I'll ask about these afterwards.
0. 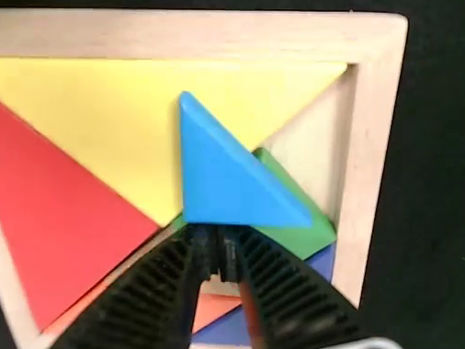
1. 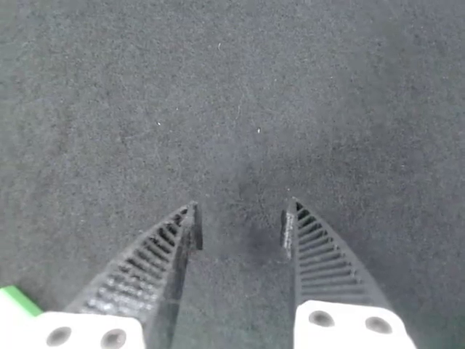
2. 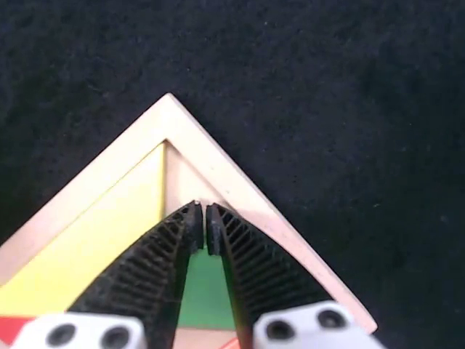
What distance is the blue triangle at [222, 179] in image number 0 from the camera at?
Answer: 117 millimeters
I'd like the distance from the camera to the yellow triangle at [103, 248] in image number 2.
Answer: 127 millimeters
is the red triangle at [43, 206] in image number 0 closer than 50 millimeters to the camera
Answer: no
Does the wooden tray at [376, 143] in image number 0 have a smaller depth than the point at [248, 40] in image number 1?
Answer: yes
